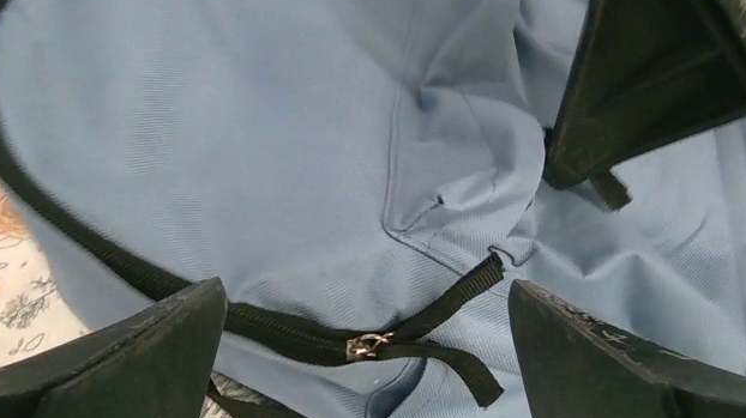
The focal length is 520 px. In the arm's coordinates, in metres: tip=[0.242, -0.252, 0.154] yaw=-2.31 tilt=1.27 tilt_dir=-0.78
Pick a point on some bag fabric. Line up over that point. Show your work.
Bag fabric: pixel (270, 98)
Going straight down, the gripper lands at: (343, 328)
Offset right in the image ≈ -0.035 m
Offset up in the image ≈ 0.104 m
Image right, in the arm's axes = (cos(yaw), sin(yaw)) = (cos(-2.31), sin(-2.31)) = (-0.674, -0.739)
Image up, in the arm's axes = (-sin(yaw), cos(yaw)) = (0.739, -0.674)
Move = offset right × image right + offset up × image up = -0.035 × (-0.674, -0.739) + 0.104 × (0.739, -0.674) = (0.100, -0.044) m
Goal = tip + move = (0.242, -0.252) + (0.100, -0.044) = (0.342, -0.296) m
Distance to move = √(0.100² + (-0.044)²) = 0.109 m
Lined up already (within 0.02 m)? 0.109 ≥ 0.02, so no
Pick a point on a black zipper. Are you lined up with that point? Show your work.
Black zipper: pixel (306, 341)
Going straight down, the gripper lands at: (343, 328)
Offset right in the image ≈ -0.014 m
Offset up in the image ≈ -0.006 m
Image right, in the arm's axes = (cos(yaw), sin(yaw)) = (cos(-2.31), sin(-2.31)) = (-0.674, -0.739)
Image up, in the arm's axes = (-sin(yaw), cos(yaw)) = (0.739, -0.674)
Move = offset right × image right + offset up × image up = -0.014 × (-0.674, -0.739) + (-0.006) × (0.739, -0.674) = (0.005, 0.014) m
Goal = tip + move = (0.242, -0.252) + (0.005, 0.014) = (0.247, -0.238) m
Distance to move = √(0.005² + 0.014²) = 0.015 m
Lined up (within 0.02 m)? 0.015 < 0.02, so yes
